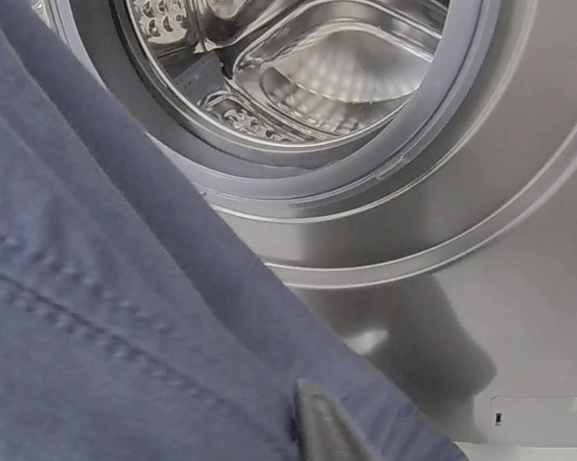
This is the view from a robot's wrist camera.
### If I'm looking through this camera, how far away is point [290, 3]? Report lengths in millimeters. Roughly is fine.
450mm

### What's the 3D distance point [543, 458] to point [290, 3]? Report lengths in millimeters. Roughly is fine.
611mm

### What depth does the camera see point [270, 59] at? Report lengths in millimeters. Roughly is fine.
523mm

